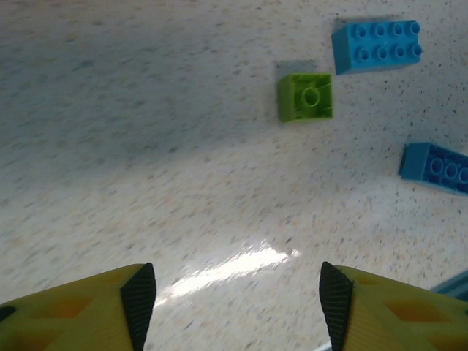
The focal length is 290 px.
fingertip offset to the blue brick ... 10 cm to the right, then 6 cm up, then 16 cm forward
